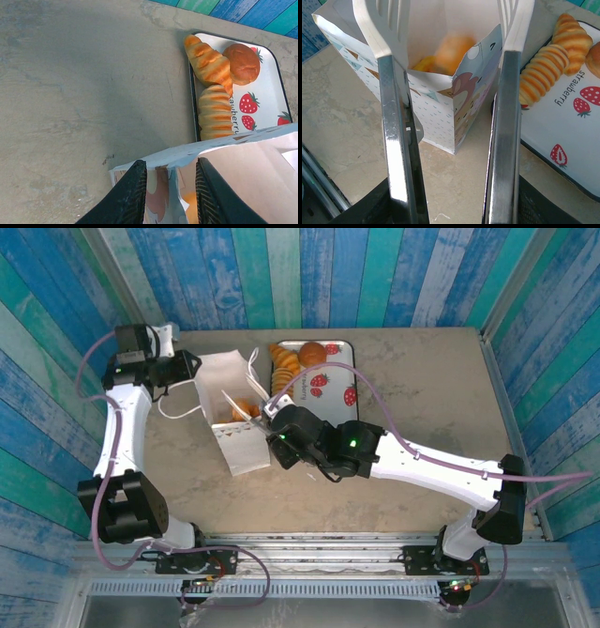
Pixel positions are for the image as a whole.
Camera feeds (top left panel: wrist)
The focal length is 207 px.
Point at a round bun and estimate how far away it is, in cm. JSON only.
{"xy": [242, 63], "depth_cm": 43.7}
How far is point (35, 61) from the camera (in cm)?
32.2
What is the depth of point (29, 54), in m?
0.322
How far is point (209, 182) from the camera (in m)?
0.069
